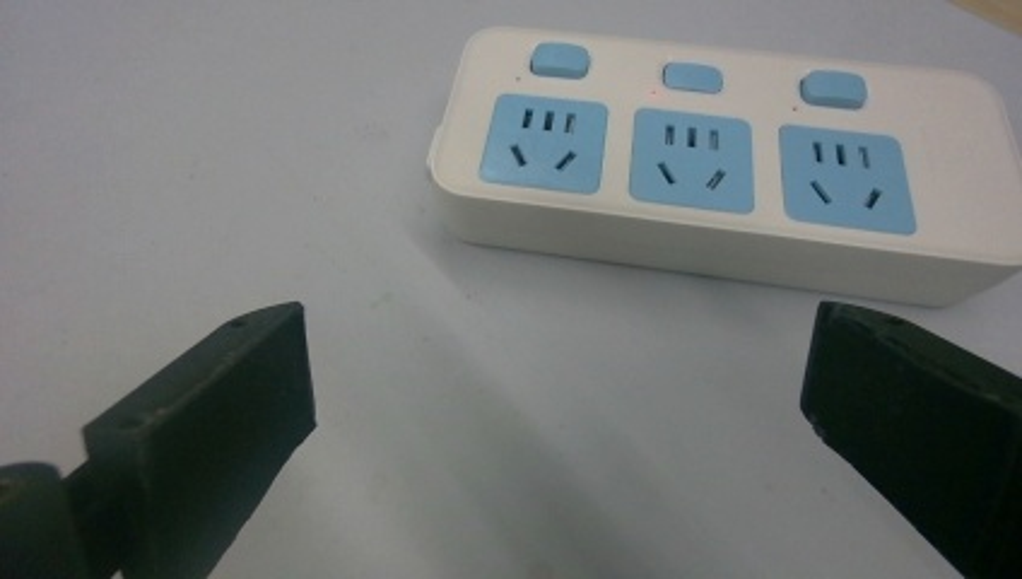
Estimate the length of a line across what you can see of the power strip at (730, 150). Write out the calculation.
Actual size ≈ 7.3 cm
Opposite edges: (718, 274), (741, 51)
Size in the image = √((741 − 718)² + (274 − 51)²) = 224 px
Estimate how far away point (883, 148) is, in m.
0.149
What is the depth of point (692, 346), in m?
0.155
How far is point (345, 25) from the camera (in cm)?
21.9
